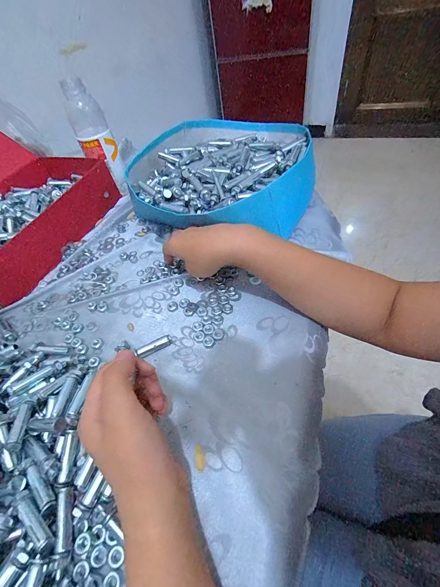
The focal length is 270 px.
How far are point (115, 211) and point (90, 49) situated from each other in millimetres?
969

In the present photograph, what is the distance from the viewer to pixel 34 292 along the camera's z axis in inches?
16.25

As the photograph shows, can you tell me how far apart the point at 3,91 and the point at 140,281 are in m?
1.12

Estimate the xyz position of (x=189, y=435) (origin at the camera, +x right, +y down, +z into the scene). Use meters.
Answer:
(-0.030, 0.138, 0.264)

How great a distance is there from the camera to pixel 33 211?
445 mm

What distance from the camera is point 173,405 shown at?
0.28 m

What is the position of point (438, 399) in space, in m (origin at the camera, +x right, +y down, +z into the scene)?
(0.309, 0.151, 0.387)

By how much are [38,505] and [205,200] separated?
360mm

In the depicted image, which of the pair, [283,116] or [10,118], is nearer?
[10,118]

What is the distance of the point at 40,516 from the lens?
0.22 meters

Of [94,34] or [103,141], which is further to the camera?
[94,34]

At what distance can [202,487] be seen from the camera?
0.24m

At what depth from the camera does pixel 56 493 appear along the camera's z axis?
0.23 meters

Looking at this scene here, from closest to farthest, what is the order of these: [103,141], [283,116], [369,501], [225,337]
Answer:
1. [225,337]
2. [369,501]
3. [103,141]
4. [283,116]

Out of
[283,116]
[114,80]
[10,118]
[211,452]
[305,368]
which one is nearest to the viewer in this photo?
[211,452]

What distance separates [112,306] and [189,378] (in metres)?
0.16

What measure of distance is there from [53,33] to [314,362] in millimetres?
1372

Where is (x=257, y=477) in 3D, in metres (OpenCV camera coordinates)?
(0.033, 0.159, 0.237)

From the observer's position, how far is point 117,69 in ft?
3.73

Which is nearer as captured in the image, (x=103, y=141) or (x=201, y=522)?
(x=201, y=522)

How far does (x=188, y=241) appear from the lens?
321mm

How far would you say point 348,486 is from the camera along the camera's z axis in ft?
1.24

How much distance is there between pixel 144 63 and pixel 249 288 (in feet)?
4.65
